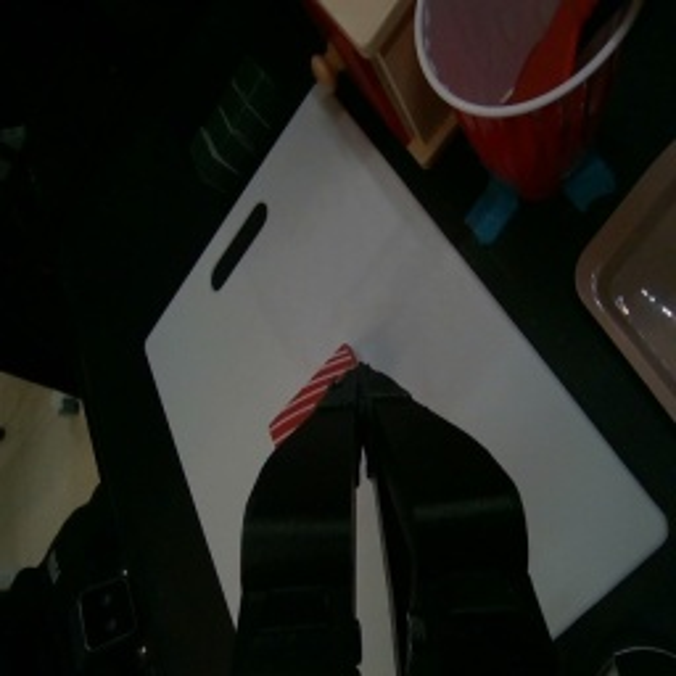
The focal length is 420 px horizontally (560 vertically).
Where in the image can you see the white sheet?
(447,320)

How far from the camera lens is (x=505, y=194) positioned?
0.306 m
